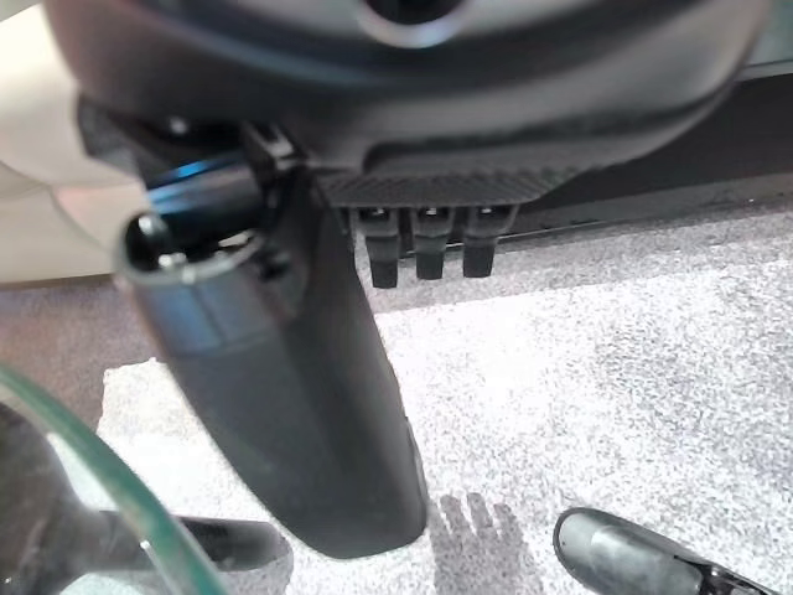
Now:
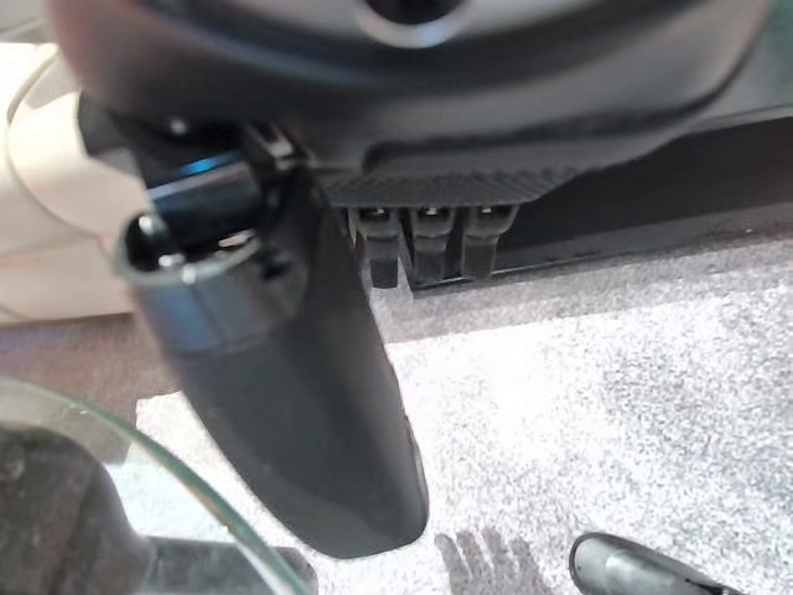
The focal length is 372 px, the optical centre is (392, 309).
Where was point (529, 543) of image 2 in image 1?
[513, 518]
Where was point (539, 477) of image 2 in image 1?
[525, 451]
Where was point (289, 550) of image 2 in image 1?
[260, 524]
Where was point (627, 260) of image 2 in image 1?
[624, 230]
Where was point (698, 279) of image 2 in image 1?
[696, 251]
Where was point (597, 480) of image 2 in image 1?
[585, 455]
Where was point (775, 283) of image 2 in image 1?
[774, 256]
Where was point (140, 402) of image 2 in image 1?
[107, 371]
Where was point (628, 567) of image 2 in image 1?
[614, 543]
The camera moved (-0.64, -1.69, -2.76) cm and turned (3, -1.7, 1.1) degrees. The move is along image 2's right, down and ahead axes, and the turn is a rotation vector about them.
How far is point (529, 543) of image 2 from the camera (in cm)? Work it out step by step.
Match in image 1: (513, 518)
Lens distortion: small
With the camera's turn undone = (513, 518) rotated by (-3, 1.7, -1.1) degrees = (534, 544)
Parallax in x = 534 - 529 = 5 px, too small to triangulate
Estimated depth: about 37.7 cm
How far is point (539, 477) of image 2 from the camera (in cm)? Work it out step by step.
Match in image 1: (525, 451)
Lens distortion: small
With the camera's turn undone = (525, 451) rotated by (-3, 1.7, -1.1) degrees = (544, 473)
Parallax in x = 544 - 539 = 5 px, too small to triangulate
Estimated depth: about 40.4 cm
